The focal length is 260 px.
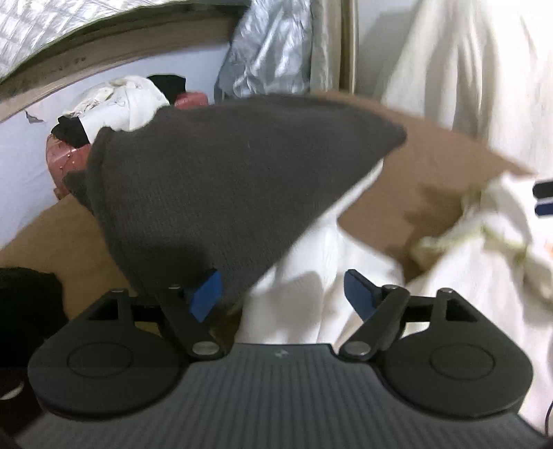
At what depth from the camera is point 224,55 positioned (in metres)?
0.786

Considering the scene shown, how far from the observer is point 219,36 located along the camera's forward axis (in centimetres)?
72.9

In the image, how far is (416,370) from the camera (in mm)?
52

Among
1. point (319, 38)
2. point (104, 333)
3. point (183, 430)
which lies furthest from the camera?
point (319, 38)

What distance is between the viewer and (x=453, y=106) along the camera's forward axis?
61.6 centimetres

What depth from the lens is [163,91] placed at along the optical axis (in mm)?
522

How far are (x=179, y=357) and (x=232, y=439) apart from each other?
29mm

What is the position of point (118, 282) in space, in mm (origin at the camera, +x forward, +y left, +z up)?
(253, 187, -68)

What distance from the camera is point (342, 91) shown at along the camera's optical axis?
3.371 feet

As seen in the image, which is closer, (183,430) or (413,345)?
(183,430)

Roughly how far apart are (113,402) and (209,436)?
0.025 meters

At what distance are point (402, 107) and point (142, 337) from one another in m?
0.926

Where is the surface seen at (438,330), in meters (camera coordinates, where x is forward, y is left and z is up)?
(0.065, -0.049, -0.033)

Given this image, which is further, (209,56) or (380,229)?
(209,56)

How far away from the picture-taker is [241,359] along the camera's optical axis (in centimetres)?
6.1

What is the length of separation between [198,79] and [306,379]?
3.111 feet

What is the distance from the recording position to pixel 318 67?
923 mm
